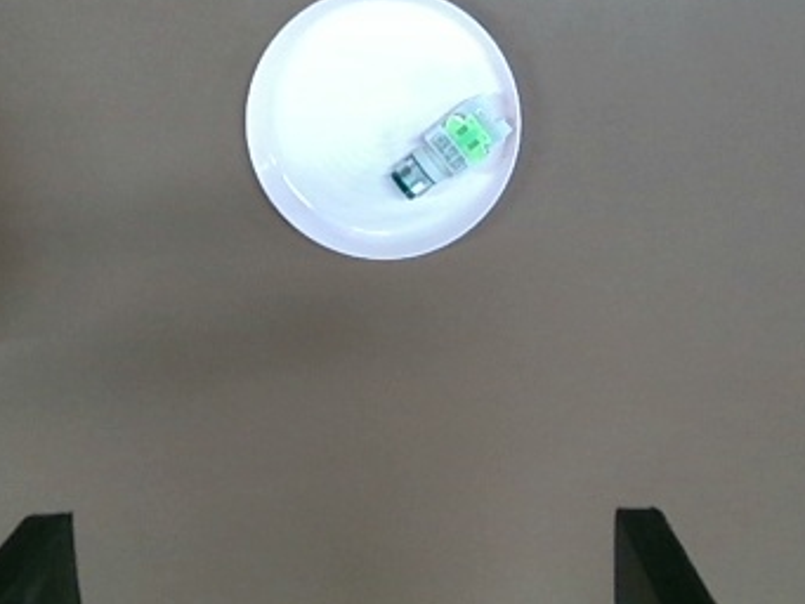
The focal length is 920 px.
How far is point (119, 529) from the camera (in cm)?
68.4
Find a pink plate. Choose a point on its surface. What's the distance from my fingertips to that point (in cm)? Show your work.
Where the fingertips would meet: at (347, 527), depth ≈ 16.4 cm
Pink plate: at (343, 109), depth ≈ 61.9 cm
Ahead = object depth - fingertip depth = 61.9 - 16.4 = 45.5 cm
Right of the fingertips ≈ -3.2 cm
Down from the fingertips ≈ -11.7 cm
Distance = √(ahead² + right² + down²) = √(45.5² + (-3.2)² + (-11.7)²) = 47.1 cm
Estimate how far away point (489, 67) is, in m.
0.611
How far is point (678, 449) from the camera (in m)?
0.662
